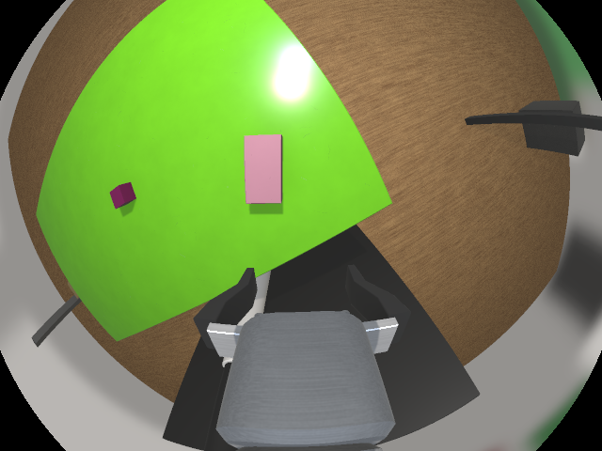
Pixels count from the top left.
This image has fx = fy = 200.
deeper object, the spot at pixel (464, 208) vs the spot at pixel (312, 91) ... the spot at pixel (464, 208)
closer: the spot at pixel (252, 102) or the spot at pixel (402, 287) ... the spot at pixel (252, 102)
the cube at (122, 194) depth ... 10.3 inches
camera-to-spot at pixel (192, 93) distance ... 9.7 inches
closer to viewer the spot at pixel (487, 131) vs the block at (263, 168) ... the block at (263, 168)
